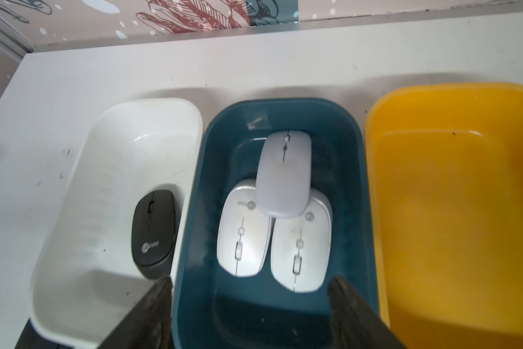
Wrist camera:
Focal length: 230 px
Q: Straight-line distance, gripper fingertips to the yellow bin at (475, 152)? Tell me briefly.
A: It measures 11.7 inches.
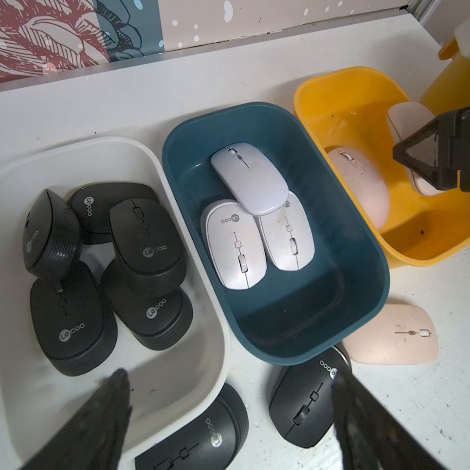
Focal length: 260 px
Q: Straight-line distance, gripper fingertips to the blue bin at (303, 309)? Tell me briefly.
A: It measures 8.4 inches.
